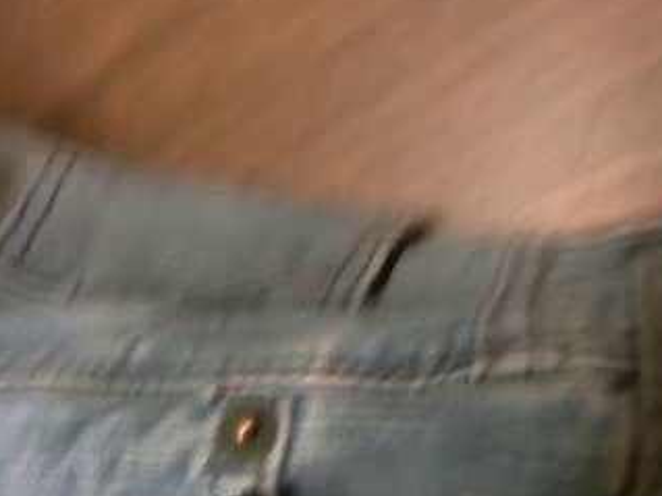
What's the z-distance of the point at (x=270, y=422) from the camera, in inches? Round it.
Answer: Estimated at 8in.
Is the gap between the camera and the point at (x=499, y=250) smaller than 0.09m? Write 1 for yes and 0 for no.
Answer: 0
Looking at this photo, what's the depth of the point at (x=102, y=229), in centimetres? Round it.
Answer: Roughly 24cm from the viewpoint.
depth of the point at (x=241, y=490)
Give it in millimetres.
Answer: Roughly 215mm.
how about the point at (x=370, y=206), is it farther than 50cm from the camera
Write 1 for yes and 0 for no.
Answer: 0
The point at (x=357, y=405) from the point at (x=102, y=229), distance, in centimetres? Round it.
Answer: Somewhere around 11cm.
